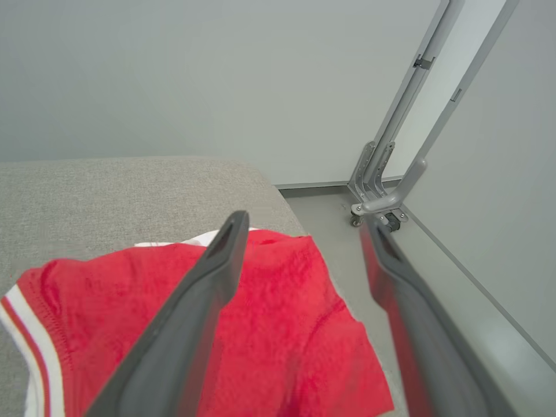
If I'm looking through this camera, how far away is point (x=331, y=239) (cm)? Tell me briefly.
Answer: Close to 82.4 cm.
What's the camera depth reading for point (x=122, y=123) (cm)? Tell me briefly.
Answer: Roughly 60.0 cm.
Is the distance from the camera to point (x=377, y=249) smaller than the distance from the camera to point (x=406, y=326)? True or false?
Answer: False.
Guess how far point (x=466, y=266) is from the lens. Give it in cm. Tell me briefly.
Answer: 72.9 cm.
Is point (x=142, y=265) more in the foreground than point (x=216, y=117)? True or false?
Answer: True.
